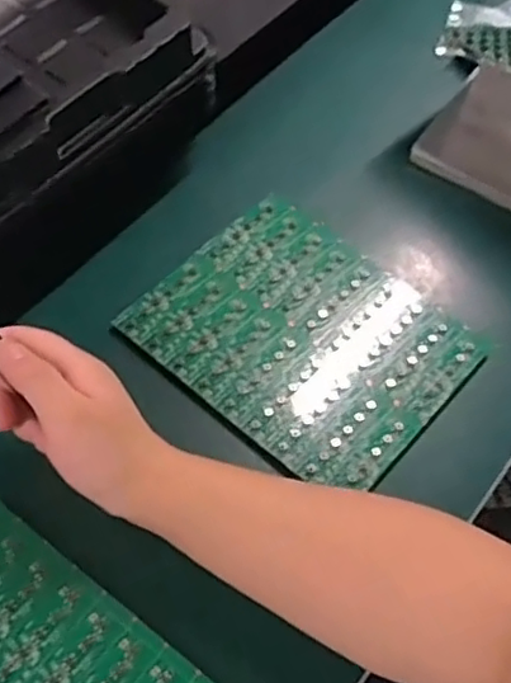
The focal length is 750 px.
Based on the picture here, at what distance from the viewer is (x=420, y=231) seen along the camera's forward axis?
2.064 feet

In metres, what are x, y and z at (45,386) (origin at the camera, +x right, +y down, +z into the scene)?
(-0.109, 0.025, 0.378)

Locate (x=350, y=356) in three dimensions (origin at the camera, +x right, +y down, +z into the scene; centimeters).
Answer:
(6.2, 1.2, 50.5)

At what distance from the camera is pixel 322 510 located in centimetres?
38.7

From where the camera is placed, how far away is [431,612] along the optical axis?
0.37 meters

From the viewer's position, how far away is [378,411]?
48.0cm

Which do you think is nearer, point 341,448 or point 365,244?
point 341,448

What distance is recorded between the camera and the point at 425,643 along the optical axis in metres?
0.37

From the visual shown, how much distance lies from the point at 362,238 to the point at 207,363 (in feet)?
0.72

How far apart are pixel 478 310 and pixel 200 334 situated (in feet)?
0.65

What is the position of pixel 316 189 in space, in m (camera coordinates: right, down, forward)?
(0.049, -0.122, 0.640)

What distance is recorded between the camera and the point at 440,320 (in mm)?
525

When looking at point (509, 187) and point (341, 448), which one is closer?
point (341, 448)

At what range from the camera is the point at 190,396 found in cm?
47.7

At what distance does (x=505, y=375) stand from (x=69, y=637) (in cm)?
32.1

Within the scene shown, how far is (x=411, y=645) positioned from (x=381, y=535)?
5.7 centimetres

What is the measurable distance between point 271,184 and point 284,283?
0.13 metres

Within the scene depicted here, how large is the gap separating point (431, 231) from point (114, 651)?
41.3 centimetres

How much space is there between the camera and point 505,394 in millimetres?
499

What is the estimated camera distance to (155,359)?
48.5 centimetres
